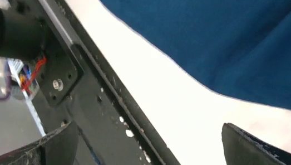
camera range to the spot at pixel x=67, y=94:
0.315 meters
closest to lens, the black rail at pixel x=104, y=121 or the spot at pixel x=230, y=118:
the spot at pixel x=230, y=118
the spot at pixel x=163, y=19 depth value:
0.244 meters
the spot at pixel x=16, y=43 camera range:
0.305 meters
